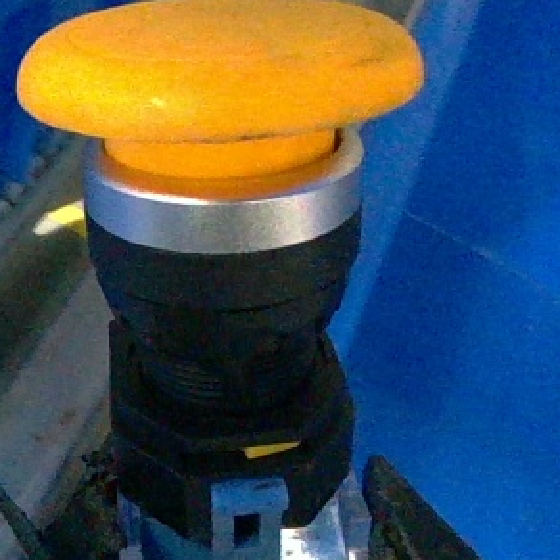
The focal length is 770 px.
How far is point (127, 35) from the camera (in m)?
0.073
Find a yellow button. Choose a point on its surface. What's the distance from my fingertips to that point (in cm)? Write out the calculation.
Where the fingertips would meet: at (244, 482), depth: about 10.0 cm
Yellow button: at (233, 85), depth: about 6.4 cm
Forward = object depth - fingertip depth = 6.4 - 10.0 = -3.6 cm
Right of the fingertips: about -0.4 cm
Down from the fingertips: about -4.1 cm
Total distance = sqrt(forward^2 + right^2 + down^2) = sqrt((-3.6)^2 + (-0.4)^2 + (-4.1)^2) = 5.5 cm
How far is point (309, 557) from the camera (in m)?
0.088
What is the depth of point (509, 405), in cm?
41.5
